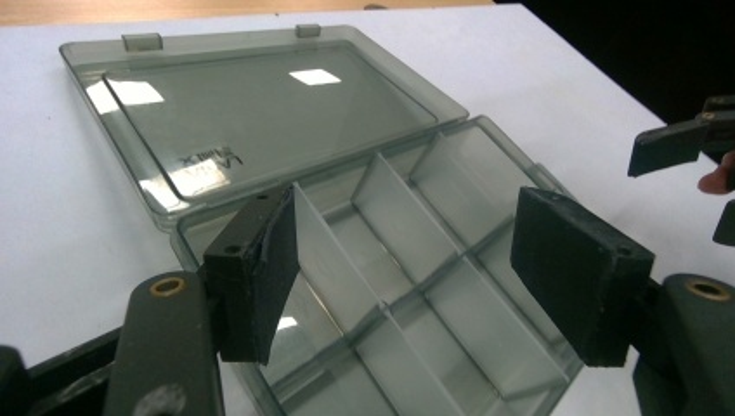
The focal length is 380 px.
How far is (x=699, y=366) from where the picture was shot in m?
0.05

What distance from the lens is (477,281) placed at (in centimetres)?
16.4

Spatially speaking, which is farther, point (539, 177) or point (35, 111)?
point (539, 177)

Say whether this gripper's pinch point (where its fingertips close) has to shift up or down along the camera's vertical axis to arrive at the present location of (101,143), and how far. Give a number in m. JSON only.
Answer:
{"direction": "up", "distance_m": 0.034}

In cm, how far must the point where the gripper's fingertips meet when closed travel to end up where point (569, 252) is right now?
4.6

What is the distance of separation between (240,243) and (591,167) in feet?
1.15

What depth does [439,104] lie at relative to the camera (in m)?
0.31

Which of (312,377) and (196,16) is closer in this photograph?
(312,377)

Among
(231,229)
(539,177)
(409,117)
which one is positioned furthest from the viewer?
(409,117)

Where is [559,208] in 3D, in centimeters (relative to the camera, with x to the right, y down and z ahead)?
(4.4, 0.0, 8.6)

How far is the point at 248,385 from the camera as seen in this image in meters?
0.14

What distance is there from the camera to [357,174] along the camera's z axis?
0.676 feet

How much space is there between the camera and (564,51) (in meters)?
0.48

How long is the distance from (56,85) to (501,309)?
0.24 metres

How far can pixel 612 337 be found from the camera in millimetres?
72

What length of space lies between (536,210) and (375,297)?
69mm

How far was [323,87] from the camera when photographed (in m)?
0.27

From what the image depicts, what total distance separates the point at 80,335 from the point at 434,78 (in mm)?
301

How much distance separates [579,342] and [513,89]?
0.34m

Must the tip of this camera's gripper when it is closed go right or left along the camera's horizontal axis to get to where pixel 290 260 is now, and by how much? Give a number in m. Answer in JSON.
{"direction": "left", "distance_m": 0.030}

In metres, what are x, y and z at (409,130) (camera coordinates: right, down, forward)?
(0.031, -0.057, 0.276)

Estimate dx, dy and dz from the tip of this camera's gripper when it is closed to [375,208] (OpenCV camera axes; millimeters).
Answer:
(-6, -2, 91)

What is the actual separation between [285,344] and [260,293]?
95 mm

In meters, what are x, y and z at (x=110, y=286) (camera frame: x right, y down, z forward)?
(-0.103, 0.031, 0.149)

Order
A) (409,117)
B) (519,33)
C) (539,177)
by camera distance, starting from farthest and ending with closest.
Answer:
(519,33) → (409,117) → (539,177)

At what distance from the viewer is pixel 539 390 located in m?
0.16

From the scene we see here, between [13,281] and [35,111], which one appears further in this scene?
[35,111]
